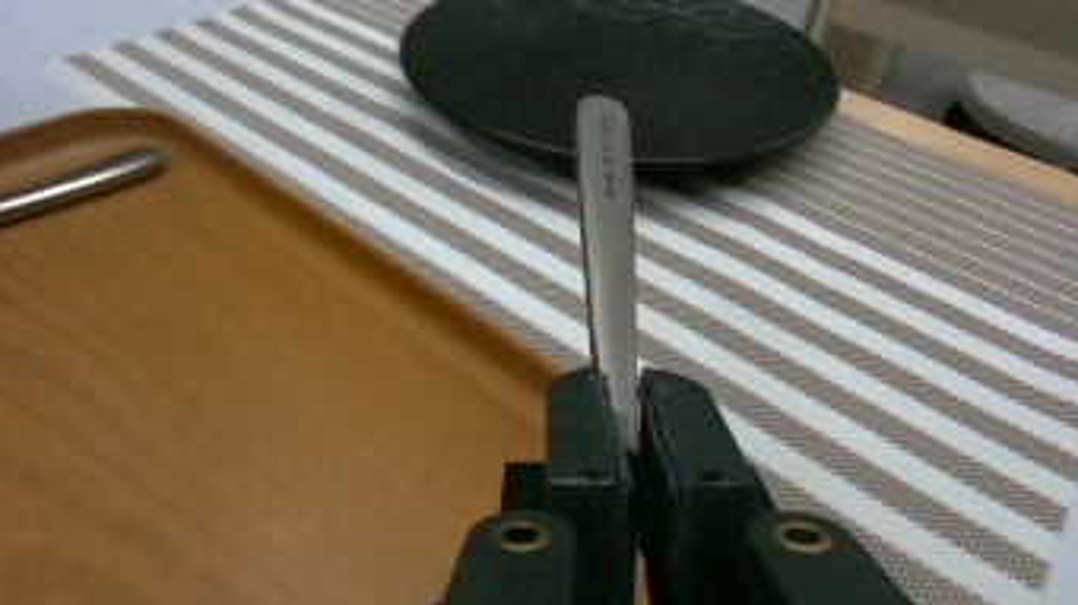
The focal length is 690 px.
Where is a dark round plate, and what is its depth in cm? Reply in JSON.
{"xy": [718, 74], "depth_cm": 34.5}
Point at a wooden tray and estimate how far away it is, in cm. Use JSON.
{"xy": [179, 413], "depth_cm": 19.0}
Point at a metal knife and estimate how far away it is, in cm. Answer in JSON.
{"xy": [20, 197], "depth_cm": 24.0}
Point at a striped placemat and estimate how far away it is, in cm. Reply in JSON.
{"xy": [908, 299], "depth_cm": 25.2}
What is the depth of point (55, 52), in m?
0.336
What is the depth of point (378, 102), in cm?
32.3
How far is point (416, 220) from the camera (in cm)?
26.3
